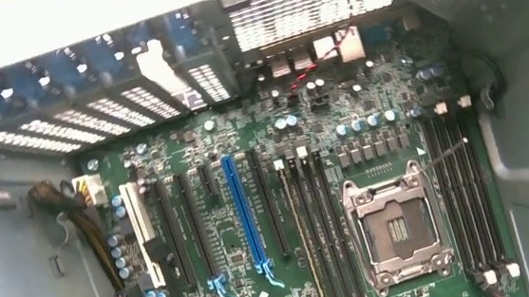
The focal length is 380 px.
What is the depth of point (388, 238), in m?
0.315
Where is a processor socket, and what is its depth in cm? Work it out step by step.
Location: (395, 223)
Opposite edges: (383, 182), (412, 277)
Span in pixels = sqrt((412 - 383)^2 + (277 - 182)^2) = 99 px
Actual span: about 8.4 cm
Distance = focal length * actual span / span in pixels = 380 * 8.4 / 99 = 32.2 cm
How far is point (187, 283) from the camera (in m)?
0.304
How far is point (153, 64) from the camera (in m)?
0.200
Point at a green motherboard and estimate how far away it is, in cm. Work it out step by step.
Location: (370, 119)
Opposite edges: (142, 287), (491, 176)
Span in pixels = sqrt((491 - 142)^2 + (287 - 176)^2) = 366 px
Actual span: about 30.9 cm
Distance = focal length * actual span / span in pixels = 380 * 30.9 / 366 = 32.1 cm
